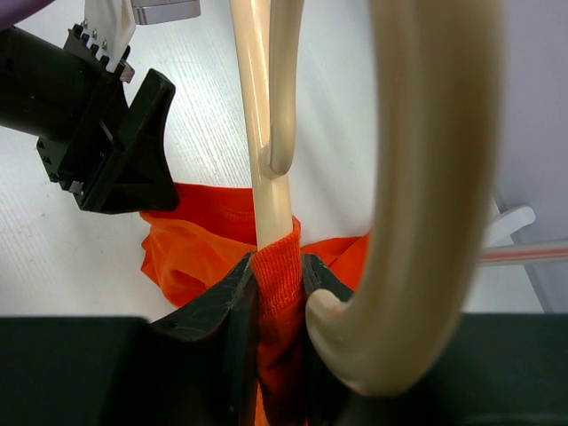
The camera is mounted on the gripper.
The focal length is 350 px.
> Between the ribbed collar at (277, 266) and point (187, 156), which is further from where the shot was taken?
point (187, 156)
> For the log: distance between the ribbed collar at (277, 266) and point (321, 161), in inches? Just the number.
15.3
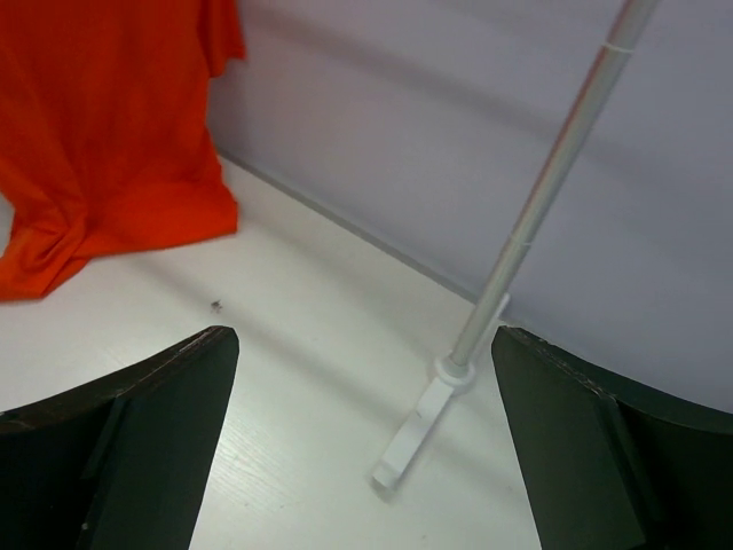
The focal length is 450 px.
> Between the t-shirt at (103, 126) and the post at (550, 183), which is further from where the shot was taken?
t-shirt
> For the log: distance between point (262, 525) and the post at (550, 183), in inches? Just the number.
16.8
